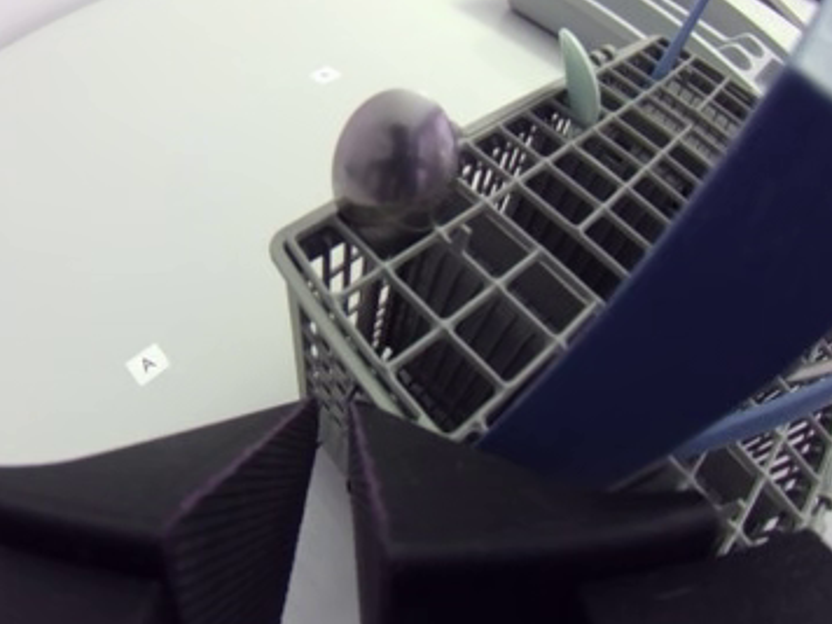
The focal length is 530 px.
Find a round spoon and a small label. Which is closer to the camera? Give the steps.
Round spoon: pixel (396, 146), depth ~ 12.3 cm
Small label: pixel (148, 363), depth ~ 22.5 cm
Compare the depths: 12.3 < 22.5
Closer to the camera: round spoon
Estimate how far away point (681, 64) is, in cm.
18.3
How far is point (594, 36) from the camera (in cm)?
37.9
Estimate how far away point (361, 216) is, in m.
0.134
